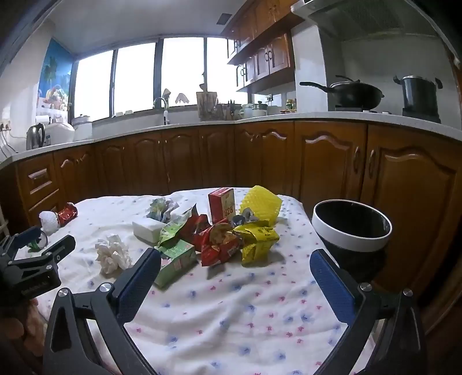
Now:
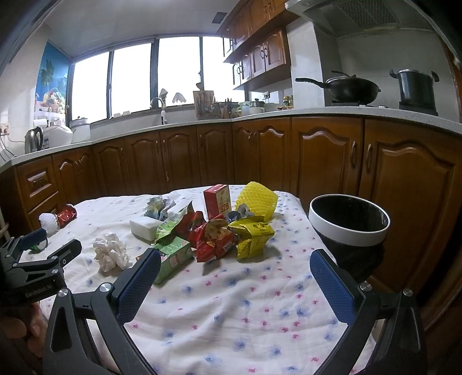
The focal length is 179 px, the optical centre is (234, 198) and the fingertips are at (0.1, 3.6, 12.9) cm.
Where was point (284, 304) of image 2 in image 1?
[289, 309]
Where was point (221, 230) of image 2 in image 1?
[226, 234]
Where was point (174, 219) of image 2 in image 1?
[178, 222]
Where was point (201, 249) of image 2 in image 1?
[205, 253]
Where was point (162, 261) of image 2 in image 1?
[165, 264]
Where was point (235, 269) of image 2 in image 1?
[239, 274]
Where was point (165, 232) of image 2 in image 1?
[168, 234]
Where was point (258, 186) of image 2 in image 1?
[262, 190]
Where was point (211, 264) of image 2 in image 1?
[215, 269]
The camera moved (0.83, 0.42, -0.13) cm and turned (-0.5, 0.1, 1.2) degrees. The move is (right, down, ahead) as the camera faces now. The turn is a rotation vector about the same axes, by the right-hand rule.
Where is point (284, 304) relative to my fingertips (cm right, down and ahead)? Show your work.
In image 1: (289, 309)
Lens distortion: too large to triangulate
Depth ≈ 18.3 cm
Right of the camera ≈ 6.1 cm
Down from the camera ≈ 12.8 cm
From the fingertips = (right, down, depth) − fingertips = (6.1, 12.8, 18.3) − (0.1, 3.6, 12.9) = (6.0, 9.2, 5.4) cm
Is that point where the fingertips would close? no
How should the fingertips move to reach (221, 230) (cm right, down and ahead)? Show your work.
In image 1: (226, 234)
Lens distortion: small
Corrected for the turn = (226, 234) rotated by (0.5, -0.1, -1.2) degrees = (226, 233)
Parallax in x = 226 − 221 = 5 px, too small to triangulate
Depth ≈ 28.0 cm
Right of the camera = (x − centre x) × depth ÷ focal length = (221 − 234) × 28.0 ÷ 179 = -2.0 cm
Down from the camera = (y − centre y) × depth ÷ focal length = (230 − 198) × 28.0 ÷ 179 = 5.0 cm
From the fingertips = (right, down, depth) − fingertips = (-2.0, 5.0, 28.0) − (0.1, 3.6, 12.9) = (-2.1, 1.4, 15.1) cm
Is that point where the fingertips would close? no
